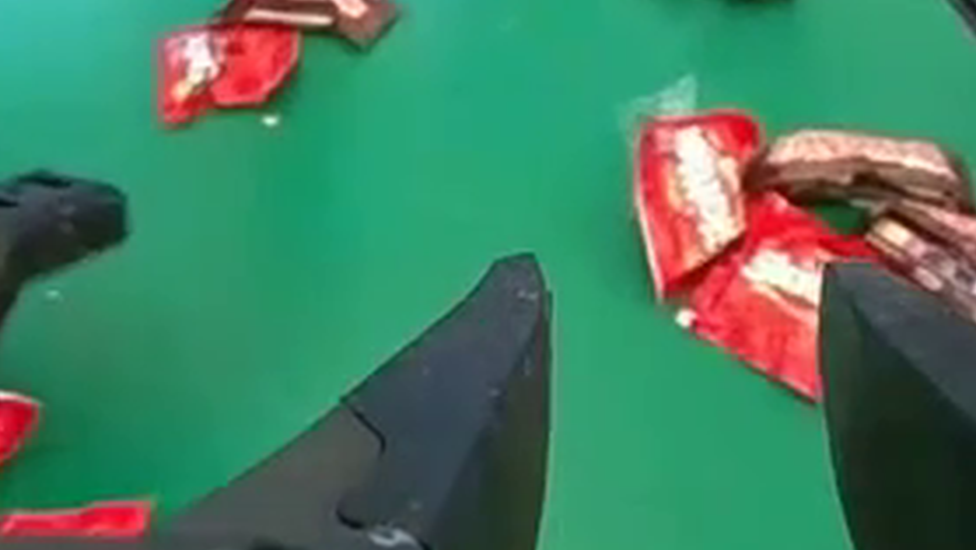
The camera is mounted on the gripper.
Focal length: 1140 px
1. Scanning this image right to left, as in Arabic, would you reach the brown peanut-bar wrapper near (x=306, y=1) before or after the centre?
After.
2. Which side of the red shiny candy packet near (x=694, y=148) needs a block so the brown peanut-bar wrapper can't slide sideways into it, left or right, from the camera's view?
Left.
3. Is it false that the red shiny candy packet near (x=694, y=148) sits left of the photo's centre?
Yes.
